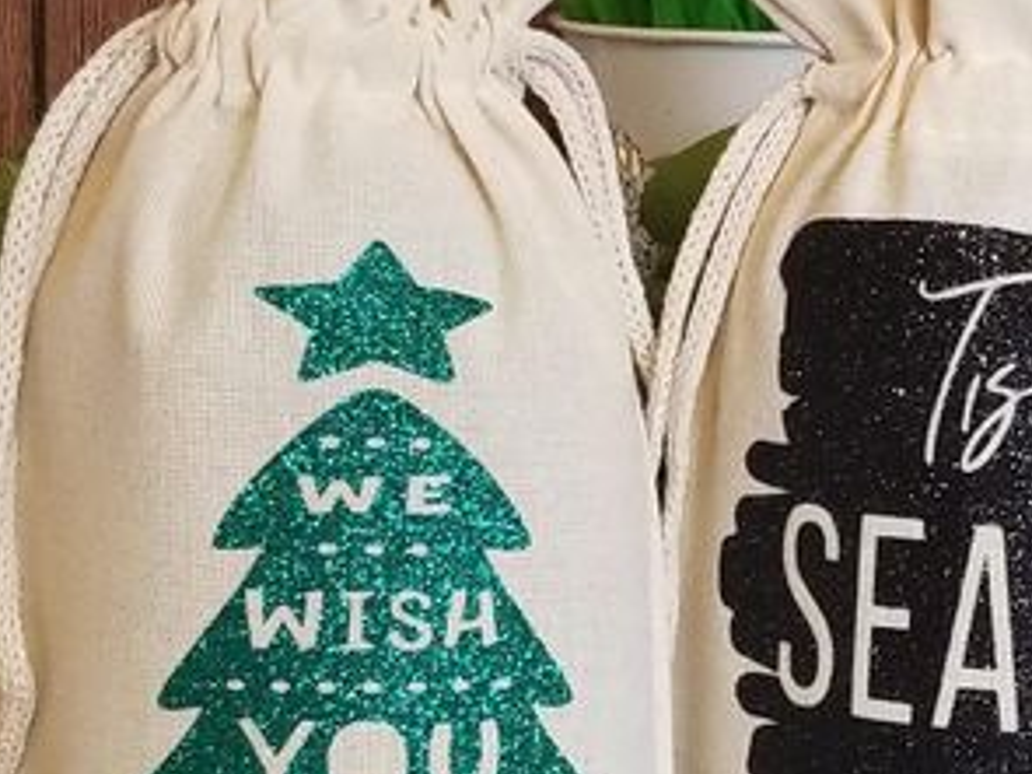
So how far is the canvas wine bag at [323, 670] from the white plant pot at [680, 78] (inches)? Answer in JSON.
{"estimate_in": 6.6}
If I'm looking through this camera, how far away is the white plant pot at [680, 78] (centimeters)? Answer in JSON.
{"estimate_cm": 85.0}
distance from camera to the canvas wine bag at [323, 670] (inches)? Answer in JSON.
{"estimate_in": 28.6}
